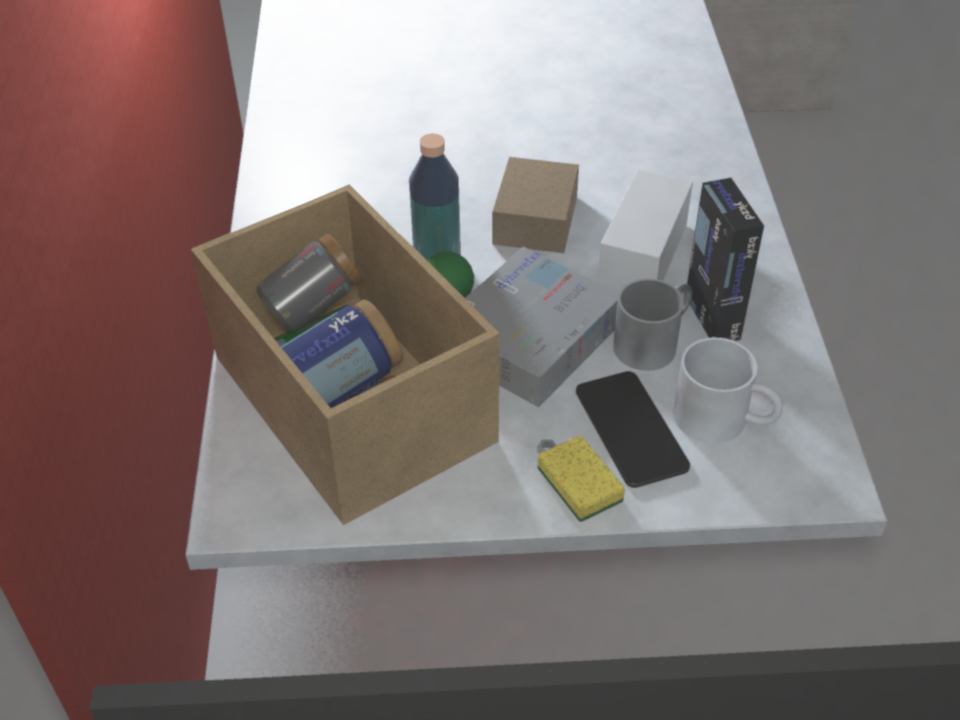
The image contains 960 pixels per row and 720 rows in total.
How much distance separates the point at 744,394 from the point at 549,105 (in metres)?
0.676

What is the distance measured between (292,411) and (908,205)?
7.456ft

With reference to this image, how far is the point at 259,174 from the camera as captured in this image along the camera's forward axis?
169.7cm

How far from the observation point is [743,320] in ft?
4.715

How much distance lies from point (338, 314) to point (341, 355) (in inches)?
2.06

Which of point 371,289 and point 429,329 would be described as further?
point 371,289

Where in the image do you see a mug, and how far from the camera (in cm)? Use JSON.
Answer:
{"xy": [649, 337], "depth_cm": 138.9}

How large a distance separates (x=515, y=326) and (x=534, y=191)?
0.247 m

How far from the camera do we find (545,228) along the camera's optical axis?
1550 mm

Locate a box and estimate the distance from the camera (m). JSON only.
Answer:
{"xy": [644, 230], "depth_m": 1.493}

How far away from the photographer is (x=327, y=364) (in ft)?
4.087

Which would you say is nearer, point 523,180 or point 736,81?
point 523,180

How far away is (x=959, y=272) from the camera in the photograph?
290.3cm

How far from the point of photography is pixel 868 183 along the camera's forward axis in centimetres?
314.4

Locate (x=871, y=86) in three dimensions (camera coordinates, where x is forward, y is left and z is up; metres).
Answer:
(3.452, -1.110, 0.776)

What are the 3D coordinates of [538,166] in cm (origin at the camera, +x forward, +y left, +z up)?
(161.3, -7.8, 25.6)

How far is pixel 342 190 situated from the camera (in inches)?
54.98

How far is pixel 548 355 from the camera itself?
137.6 centimetres

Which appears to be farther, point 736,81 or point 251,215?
point 736,81
